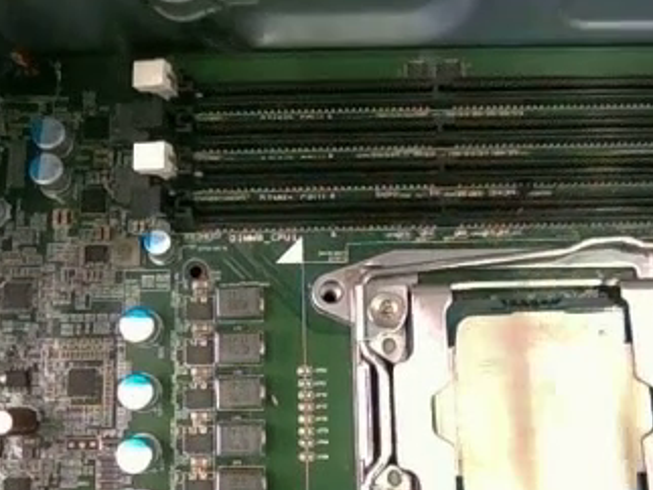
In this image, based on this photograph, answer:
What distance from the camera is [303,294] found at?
0.628ft

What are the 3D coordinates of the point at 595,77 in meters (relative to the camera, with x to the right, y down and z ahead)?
(0.067, -0.042, 0.204)

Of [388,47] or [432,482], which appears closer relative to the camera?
[432,482]

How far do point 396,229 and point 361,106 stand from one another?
3.2 centimetres

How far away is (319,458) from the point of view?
0.184 metres

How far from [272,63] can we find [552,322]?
3.64 inches

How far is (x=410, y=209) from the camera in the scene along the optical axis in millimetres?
195

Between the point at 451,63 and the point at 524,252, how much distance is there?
5.1 cm

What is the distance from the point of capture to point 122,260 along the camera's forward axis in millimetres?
191

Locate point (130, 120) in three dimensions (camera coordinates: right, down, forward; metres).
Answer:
(-0.049, -0.031, 0.199)

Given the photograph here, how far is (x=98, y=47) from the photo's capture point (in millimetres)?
199

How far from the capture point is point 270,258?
0.193m

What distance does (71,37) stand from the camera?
194 millimetres

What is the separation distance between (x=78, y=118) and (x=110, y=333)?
0.055 metres

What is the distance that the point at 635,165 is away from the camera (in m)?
0.199

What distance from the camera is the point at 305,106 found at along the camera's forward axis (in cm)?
20.0

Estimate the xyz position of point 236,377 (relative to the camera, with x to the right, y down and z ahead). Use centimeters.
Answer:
(-2.1, 3.0, 18.3)

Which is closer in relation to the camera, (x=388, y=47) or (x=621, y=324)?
(x=621, y=324)

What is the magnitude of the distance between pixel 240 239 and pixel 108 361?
42mm

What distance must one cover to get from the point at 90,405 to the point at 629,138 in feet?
0.475
